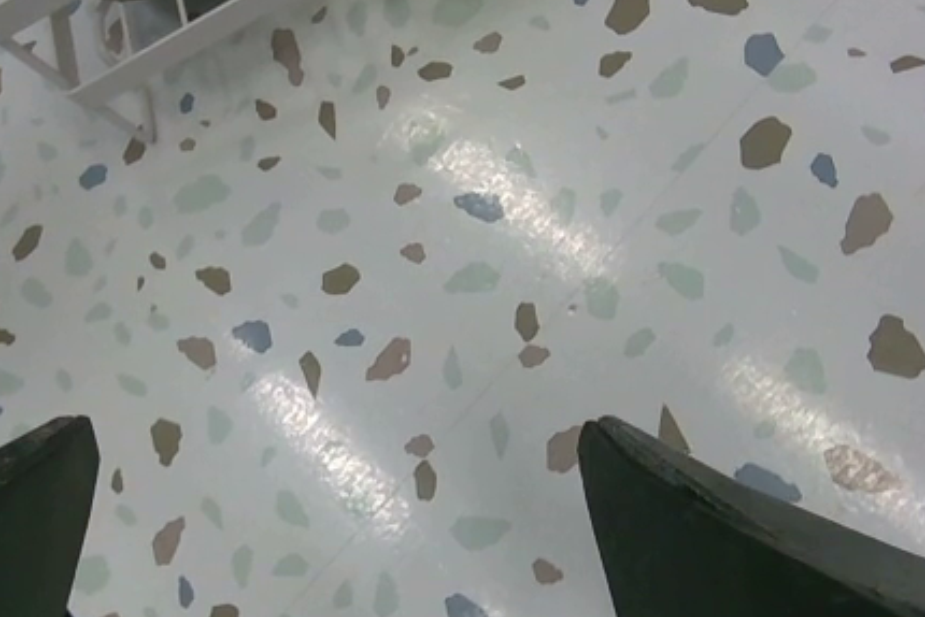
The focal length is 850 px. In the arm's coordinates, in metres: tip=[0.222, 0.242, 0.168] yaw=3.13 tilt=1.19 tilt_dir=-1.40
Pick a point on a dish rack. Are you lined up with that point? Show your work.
Dish rack: at (132, 63)
Going straight down, the gripper lands at: (524, 504)
Offset right in the picture ≈ -0.126 m
Offset up in the picture ≈ 0.164 m
Picture right, in the arm's axes = (cos(yaw), sin(yaw)) = (cos(3.13), sin(3.13)) = (-1.000, 0.012)
Picture up, in the arm's axes = (-sin(yaw), cos(yaw)) = (-0.012, -1.000)
Move = offset right * picture right + offset up * picture up = -0.126 * (-1.000, 0.012) + 0.164 * (-0.012, -1.000) = (0.124, -0.166) m
Target = tip + move = (0.222, 0.242) + (0.124, -0.166) = (0.346, 0.076) m
Length of the move = sqrt(0.124^2 + (-0.166)^2) = 0.207 m
Lined up (within 0.02 m)? 0.207 >= 0.02, so no
